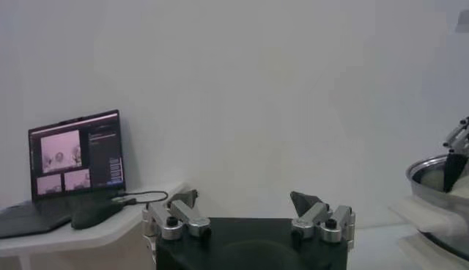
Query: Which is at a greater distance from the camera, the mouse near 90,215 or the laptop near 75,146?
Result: The laptop
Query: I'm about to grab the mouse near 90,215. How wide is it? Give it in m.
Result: About 0.04 m
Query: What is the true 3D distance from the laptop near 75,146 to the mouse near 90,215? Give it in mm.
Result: About 403 mm
